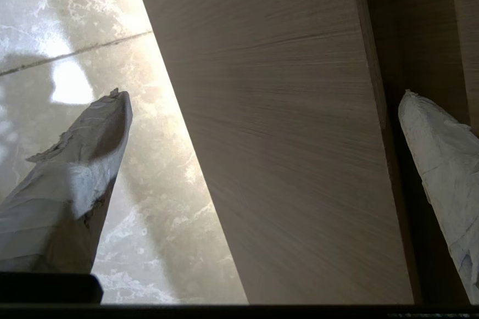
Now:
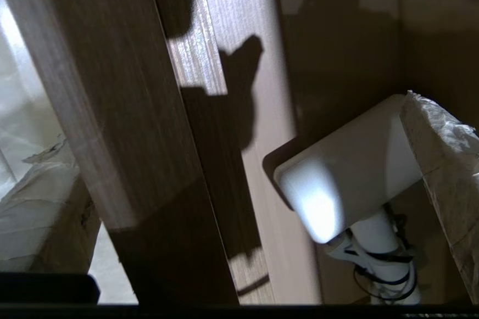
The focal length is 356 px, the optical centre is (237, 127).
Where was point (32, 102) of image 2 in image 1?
out of view
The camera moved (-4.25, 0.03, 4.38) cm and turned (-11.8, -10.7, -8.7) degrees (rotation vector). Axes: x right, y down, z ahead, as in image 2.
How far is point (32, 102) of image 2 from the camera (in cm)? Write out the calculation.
Match in image 1: out of view, so can't triangulate
Depth by eye ≈ 48.1 cm
